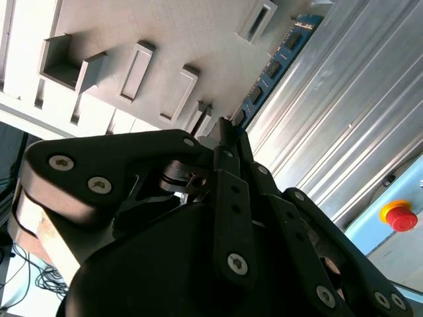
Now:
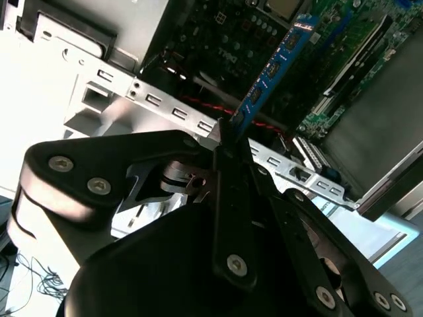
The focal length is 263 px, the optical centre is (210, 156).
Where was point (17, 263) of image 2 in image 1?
[13, 254]
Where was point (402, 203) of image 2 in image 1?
out of view
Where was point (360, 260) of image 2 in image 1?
on the gripper
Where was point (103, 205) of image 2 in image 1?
on the gripper
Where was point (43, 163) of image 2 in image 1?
on the gripper
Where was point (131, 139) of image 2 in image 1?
on the gripper
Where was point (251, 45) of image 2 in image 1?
out of view
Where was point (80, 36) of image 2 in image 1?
out of view
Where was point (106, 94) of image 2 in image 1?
out of view
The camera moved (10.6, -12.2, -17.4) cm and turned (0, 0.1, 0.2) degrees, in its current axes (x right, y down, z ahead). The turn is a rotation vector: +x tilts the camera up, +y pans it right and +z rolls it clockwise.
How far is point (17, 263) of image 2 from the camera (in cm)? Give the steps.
In image 1: (13, 254)
Lens distortion: small
With the camera's turn undone = (13, 254) rotated by (0, -0.1, -0.2) degrees = (13, 255)
Parallax in y = 255 - 263 = -8 px, too small to triangulate
Depth by eye ≈ 163.9 cm
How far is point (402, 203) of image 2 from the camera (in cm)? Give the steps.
In image 1: out of view, so can't triangulate
Depth by eye ≈ 46.7 cm
